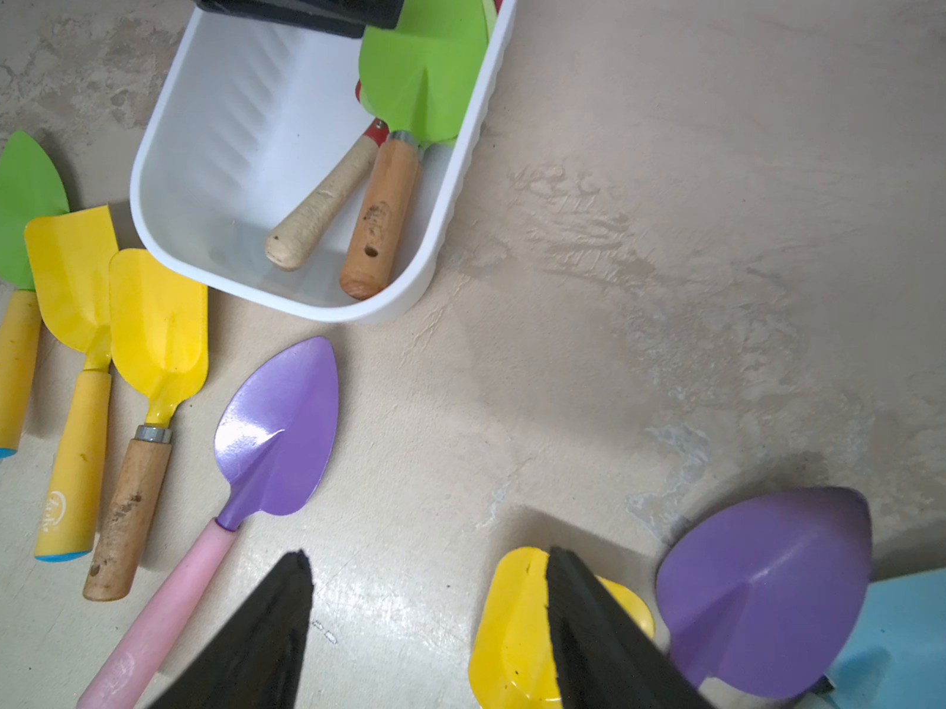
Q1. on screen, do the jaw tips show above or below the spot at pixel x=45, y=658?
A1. In the photo, the jaw tips are above the spot at pixel x=45, y=658.

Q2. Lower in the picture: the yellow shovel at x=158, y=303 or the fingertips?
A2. In the picture, the fingertips appear lower than the yellow shovel at x=158, y=303.

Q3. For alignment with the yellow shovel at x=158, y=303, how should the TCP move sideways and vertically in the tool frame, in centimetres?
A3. In its own frame, the gripper should go toward the yellow shovel at x=158, y=303 by 16.8 cm left and 0.2 cm up.

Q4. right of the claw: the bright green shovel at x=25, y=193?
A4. no

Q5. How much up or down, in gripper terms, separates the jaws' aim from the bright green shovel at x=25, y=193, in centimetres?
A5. In the eye-in-hand camera, the up/down gap between the gripper's aim and the bright green shovel at x=25, y=193 is 5.5 cm up.

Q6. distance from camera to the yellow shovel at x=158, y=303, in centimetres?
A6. The z-distance from the camera to the yellow shovel at x=158, y=303 is 24.8 cm.

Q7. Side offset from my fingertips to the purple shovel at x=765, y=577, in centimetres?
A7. The lateral offset of the purple shovel at x=765, y=577 from the gripper fingertips is 16.3 cm right.

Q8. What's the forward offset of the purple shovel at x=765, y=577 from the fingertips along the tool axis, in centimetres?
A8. The forward offset of the purple shovel at x=765, y=577 from the gripper's fingertips along the approach axis is 6.5 cm.

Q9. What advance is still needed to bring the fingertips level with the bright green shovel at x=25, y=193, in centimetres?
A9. Only counting the approach direction, the bright green shovel at x=25, y=193 is forward of the fingertip plane by 23.4 cm.

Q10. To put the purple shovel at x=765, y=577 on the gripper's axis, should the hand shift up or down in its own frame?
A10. In the gripper frame, pointing straight at the purple shovel at x=765, y=577 requires the gripper to move down.

